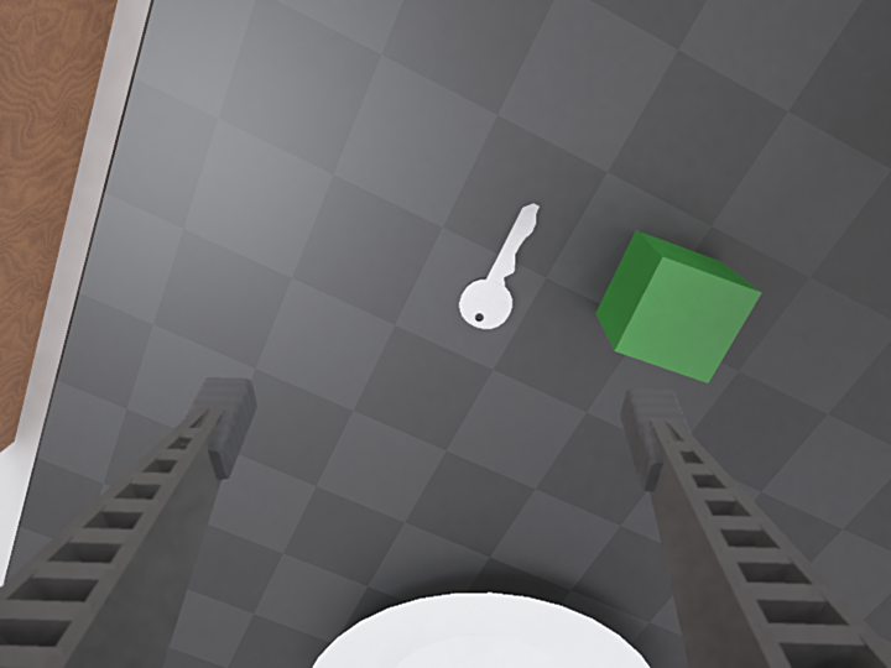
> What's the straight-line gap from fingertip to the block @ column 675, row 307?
4.7 inches
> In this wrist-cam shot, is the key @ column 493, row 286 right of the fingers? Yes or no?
yes
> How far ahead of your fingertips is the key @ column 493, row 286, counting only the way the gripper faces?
4.6 inches
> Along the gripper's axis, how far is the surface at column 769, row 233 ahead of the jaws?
4.9 inches
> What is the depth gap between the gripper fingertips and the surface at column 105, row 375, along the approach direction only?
4.5 inches
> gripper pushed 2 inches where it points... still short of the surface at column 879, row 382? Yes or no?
yes
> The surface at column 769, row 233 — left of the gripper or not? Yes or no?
no
